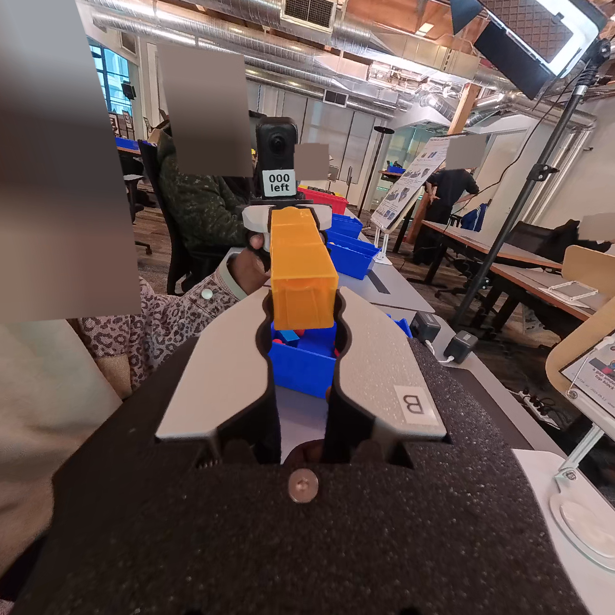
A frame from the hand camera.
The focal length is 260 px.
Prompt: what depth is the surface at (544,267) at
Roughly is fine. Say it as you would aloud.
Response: eighty-eight inches

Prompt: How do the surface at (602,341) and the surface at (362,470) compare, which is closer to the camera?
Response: the surface at (362,470)

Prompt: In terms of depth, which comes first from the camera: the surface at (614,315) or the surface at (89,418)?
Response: the surface at (89,418)

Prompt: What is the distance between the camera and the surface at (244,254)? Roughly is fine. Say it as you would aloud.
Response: thirteen inches

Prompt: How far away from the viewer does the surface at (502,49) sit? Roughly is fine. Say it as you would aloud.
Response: twenty-seven inches

